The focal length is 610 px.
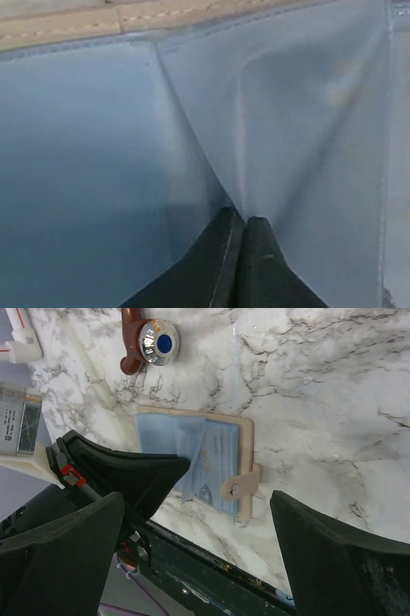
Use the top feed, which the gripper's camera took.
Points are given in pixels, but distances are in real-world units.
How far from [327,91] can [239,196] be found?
31 mm

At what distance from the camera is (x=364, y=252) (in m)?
0.156

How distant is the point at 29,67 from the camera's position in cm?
13.0

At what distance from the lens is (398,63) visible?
0.143m

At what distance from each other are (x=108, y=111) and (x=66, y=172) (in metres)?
0.016

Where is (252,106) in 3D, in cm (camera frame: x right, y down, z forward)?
(1.1, -1.0, 13.5)

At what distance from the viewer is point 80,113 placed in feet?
0.440

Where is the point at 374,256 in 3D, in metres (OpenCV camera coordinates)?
(0.045, 0.027, 0.158)

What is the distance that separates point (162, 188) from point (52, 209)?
0.080ft

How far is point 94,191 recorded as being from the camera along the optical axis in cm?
13.9

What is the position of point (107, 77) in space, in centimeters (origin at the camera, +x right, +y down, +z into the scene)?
(-2.0, -1.6, 13.3)

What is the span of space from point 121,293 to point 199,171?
36 mm

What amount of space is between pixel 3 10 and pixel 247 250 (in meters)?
0.068

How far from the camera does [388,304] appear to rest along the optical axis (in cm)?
16.5

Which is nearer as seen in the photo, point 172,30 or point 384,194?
point 172,30

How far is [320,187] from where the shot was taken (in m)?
0.146

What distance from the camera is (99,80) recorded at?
0.133 meters

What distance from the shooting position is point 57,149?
13.6cm

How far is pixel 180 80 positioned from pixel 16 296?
64 mm
